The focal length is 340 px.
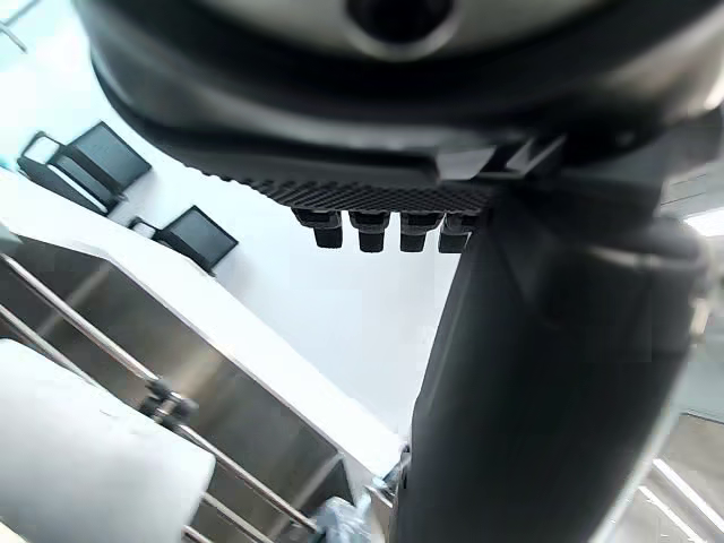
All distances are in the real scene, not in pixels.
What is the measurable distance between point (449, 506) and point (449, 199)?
0.207 feet

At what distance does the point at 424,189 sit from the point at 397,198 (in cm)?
1.1

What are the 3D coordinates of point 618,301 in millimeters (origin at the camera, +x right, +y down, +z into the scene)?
(32, 2, 46)

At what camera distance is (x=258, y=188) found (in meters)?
0.071

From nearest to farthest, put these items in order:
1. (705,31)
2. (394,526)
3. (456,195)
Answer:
1. (705,31)
2. (456,195)
3. (394,526)

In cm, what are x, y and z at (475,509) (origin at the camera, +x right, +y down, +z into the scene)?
(1.9, 4.3, 6.6)

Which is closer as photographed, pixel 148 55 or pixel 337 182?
pixel 148 55

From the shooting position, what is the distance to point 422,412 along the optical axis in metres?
0.078

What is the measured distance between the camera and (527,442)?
5.6cm

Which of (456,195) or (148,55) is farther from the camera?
(456,195)

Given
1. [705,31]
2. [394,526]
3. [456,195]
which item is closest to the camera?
[705,31]

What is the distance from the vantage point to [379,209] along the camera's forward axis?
3.43 inches

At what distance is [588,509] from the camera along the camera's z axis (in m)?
0.056

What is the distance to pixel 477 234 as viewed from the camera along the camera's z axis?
6.1 centimetres

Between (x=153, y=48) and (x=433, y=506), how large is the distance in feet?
0.306

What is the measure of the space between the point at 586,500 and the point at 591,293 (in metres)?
0.036

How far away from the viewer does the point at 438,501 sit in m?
0.073

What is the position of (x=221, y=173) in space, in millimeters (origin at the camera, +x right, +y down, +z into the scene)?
(-29, -21, 63)

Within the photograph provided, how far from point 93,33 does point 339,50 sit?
0.032 meters

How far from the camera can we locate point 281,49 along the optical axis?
4.1cm

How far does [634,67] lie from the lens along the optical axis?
0.039 meters

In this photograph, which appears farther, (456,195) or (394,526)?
(394,526)
